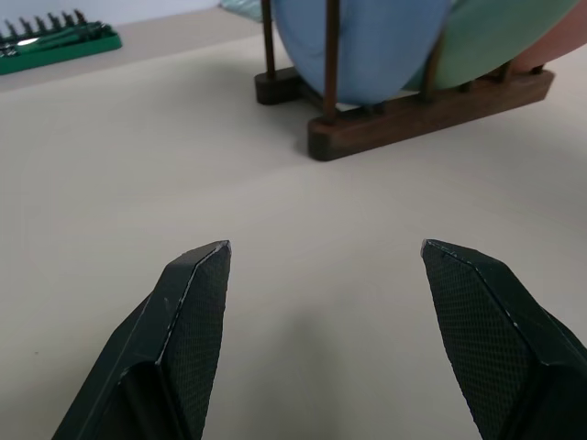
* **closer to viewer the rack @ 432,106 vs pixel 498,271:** Pixel 498,271.
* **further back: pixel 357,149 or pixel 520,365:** Pixel 357,149.
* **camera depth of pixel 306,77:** 10.0 inches.
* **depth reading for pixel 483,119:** 10.7 inches.
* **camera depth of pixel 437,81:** 9.8 inches.
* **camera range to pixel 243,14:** 22.6 inches.
